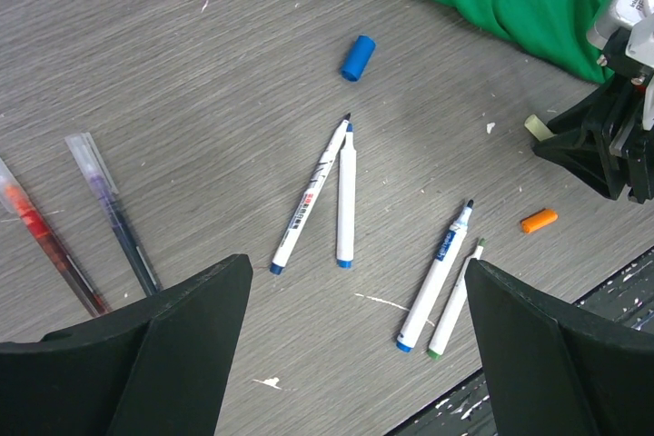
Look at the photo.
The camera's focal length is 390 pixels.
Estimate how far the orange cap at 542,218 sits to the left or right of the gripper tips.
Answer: About 16.4 cm right, I think.
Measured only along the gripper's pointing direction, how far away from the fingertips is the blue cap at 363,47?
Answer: I'd say 20.4 cm.
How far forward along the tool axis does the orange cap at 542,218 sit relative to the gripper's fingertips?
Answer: Looks like 14.4 cm.
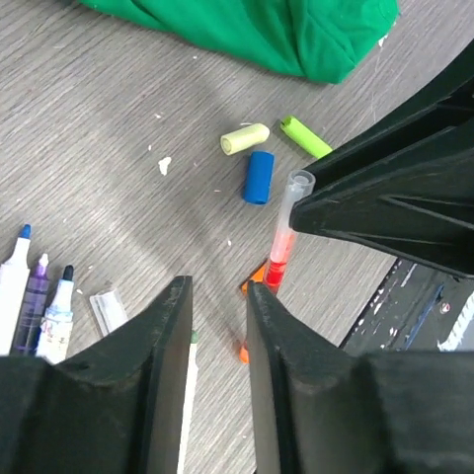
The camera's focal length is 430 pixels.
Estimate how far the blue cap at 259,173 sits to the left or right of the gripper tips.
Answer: About 2.5 cm right, I think.
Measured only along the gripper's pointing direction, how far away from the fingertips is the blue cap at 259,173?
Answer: I'd say 11.8 cm.
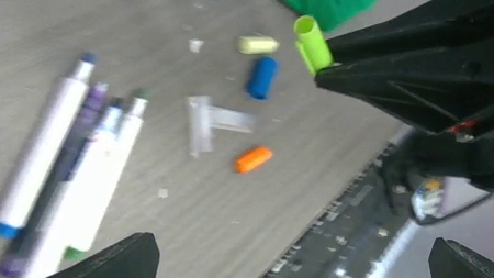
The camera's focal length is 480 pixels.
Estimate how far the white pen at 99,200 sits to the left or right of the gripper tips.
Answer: About 11.6 cm left, I think.
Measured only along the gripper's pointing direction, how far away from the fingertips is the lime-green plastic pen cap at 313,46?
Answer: I'd say 11.9 cm.
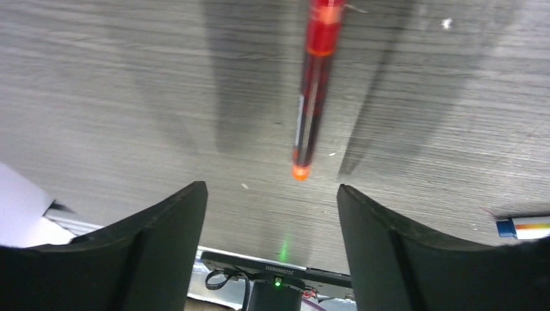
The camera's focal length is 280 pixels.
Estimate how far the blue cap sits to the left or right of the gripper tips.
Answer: About 12.8 cm right, I think.
